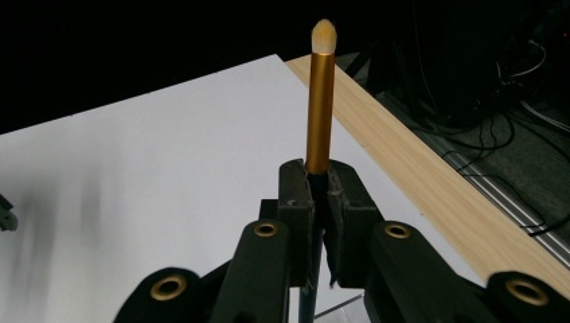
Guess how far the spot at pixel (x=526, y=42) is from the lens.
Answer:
approximately 120.3 cm
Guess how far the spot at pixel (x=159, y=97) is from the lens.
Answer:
approximately 50.1 cm
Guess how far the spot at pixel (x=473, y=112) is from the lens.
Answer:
approximately 127.3 cm
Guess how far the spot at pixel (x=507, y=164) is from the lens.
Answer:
approximately 119.6 cm
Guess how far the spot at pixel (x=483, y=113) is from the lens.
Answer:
approximately 130.5 cm
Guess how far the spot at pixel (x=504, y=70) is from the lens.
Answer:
approximately 122.3 cm
